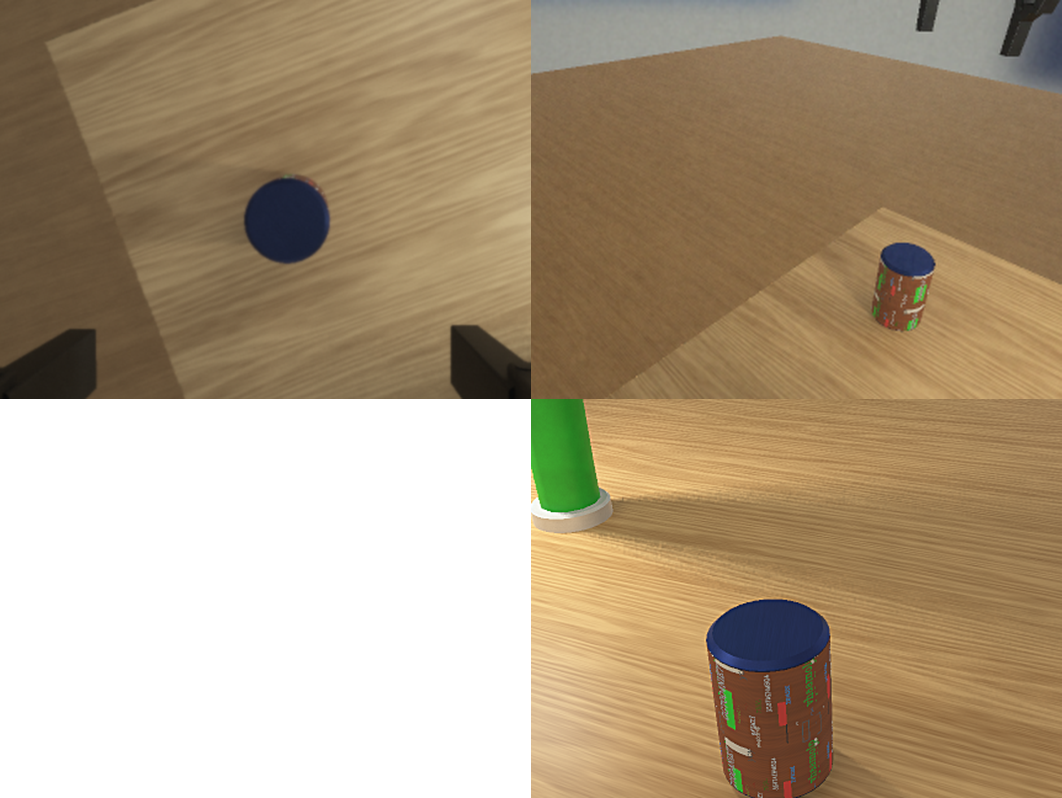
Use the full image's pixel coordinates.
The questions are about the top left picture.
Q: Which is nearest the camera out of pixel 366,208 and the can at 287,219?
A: I'd say the can at 287,219.
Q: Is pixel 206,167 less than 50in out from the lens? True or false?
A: true
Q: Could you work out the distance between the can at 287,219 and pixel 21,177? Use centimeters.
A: I get 106.2cm.
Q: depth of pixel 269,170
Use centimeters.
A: Maybe 54.8cm.
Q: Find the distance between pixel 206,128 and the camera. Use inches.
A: I'd estimate 21.7in.
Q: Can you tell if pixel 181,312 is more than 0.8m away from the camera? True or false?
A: false
